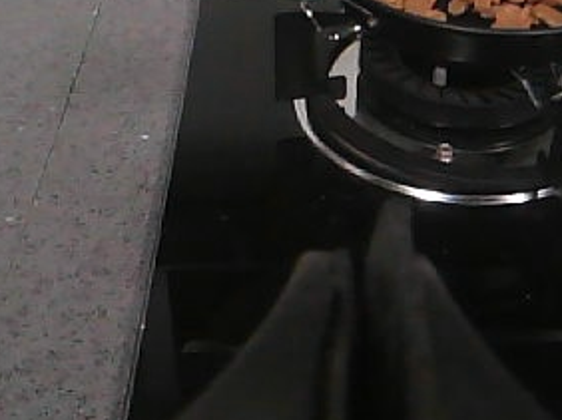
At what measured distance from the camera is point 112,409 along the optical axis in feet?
1.243

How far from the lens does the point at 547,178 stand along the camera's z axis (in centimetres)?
44.1

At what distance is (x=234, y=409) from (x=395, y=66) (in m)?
0.407

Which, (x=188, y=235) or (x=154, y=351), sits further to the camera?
(x=188, y=235)

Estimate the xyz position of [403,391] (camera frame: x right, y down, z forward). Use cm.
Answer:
(1.1, 1.6, 9.1)

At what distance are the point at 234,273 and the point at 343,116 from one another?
0.338ft

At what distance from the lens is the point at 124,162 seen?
48.7 centimetres

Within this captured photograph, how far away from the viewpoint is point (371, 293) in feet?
0.379

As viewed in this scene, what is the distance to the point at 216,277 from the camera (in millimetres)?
421

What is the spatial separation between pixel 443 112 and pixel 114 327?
175 millimetres

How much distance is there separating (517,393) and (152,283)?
34.4 cm

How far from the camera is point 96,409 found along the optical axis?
37.9cm

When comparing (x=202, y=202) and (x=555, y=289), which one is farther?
(x=202, y=202)

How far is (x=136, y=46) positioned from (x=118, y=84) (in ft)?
0.130

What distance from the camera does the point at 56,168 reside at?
1.595ft

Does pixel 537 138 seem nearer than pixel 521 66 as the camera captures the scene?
No

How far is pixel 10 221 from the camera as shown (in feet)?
1.503

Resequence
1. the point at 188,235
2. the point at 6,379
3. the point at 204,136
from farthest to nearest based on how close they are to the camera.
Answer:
the point at 204,136 > the point at 188,235 > the point at 6,379

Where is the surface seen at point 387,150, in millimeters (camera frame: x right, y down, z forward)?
(50, -28, 457)

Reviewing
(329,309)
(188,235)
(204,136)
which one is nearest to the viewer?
(329,309)

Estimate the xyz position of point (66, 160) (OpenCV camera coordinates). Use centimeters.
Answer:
(-10.4, -2.5, 49.0)

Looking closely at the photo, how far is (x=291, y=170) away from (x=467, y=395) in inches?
15.36

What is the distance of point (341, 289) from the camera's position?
4.36 inches
